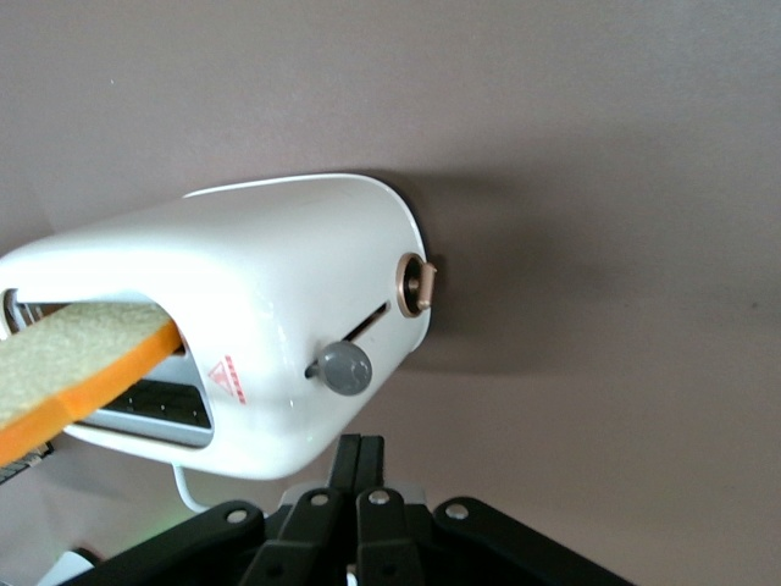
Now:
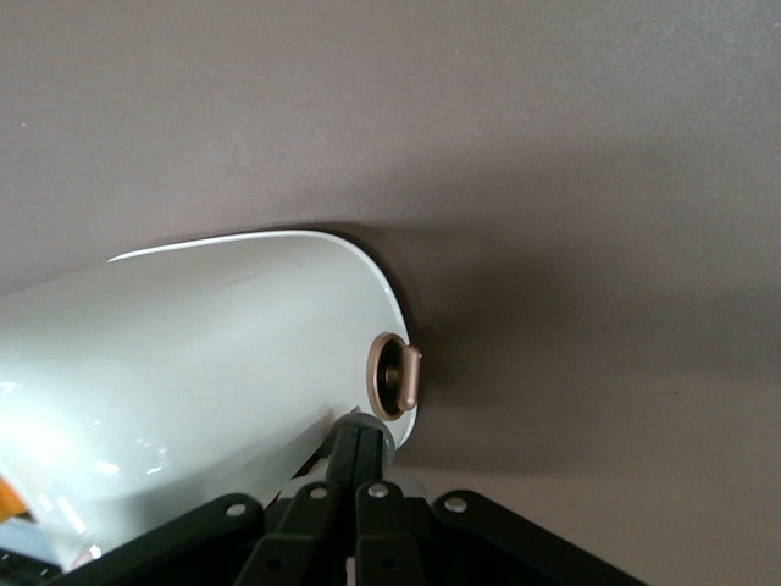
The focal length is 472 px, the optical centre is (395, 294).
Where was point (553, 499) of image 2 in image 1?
[532, 393]
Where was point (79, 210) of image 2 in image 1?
[155, 155]
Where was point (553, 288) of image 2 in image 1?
[539, 224]
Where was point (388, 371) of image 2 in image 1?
[411, 281]
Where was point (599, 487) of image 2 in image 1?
[567, 382]
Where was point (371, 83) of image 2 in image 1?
[407, 59]
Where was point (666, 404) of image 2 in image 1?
[619, 315]
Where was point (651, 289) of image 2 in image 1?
[611, 226]
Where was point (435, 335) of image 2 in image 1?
[446, 259]
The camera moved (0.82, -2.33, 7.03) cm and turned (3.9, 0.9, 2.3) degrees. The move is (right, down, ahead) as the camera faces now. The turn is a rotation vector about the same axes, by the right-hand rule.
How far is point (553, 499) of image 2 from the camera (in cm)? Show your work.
Match in image 1: (532, 393)
Lens distortion: small
Without the rotation = (532, 393) rotated by (-3.9, -0.9, -2.3) degrees = (531, 421)
Parallax in y = 421 - 499 = -78 px
Pixels from centre = 421 - 294 = 127 px
Depth = (focal length * move down - pixels from centre * move ahead) / parallax = (472 * (-2.33) - 127 * 7.03) / (-78) = (-1099.76 - 892.81) / (-78) = -1992.57 / (-78) = 25.5 cm
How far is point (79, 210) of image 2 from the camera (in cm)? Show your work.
Match in image 1: (155, 155)
Lens distortion: small
Without the rotation = (155, 155) rotated by (-3.9, -0.9, -2.3) degrees = (145, 198)
Parallax in x = 145 - 79 = 66 px
Pixels from centre = 145 - 395 = -250 px
Depth = (focal length * move right - pixels from centre * move ahead) / parallax = (472 * 0.82 - (-250) * 7.03) / 66 = (387.04 - (-1757.5)) / 66 = 2144.54 / 66 = 32.5 cm
